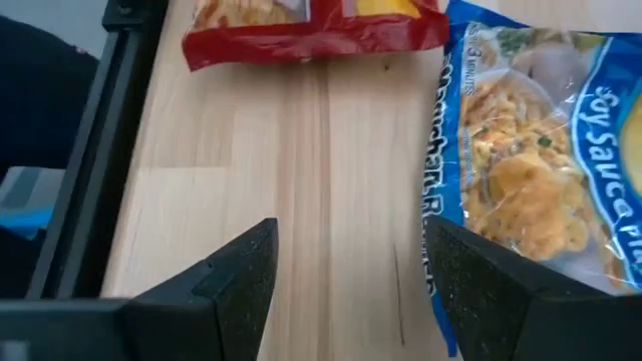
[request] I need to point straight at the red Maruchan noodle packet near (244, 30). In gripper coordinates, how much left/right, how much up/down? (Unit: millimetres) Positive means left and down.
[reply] [+45, -67]
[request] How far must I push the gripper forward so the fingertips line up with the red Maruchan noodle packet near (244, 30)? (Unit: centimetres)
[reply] 6.5
